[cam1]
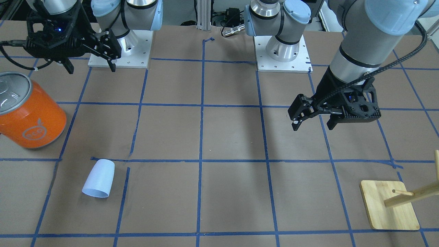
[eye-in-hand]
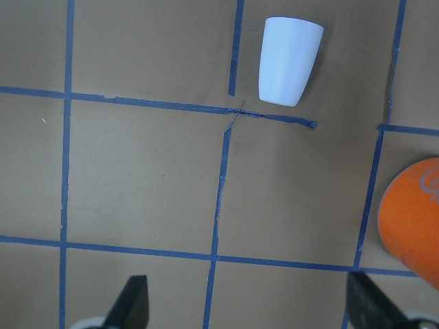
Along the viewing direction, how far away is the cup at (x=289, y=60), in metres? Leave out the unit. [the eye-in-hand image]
0.415
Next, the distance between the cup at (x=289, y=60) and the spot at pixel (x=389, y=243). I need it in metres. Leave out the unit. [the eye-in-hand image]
0.310
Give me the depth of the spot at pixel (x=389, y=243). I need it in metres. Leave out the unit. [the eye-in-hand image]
0.482
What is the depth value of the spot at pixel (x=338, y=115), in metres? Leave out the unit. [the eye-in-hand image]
0.492
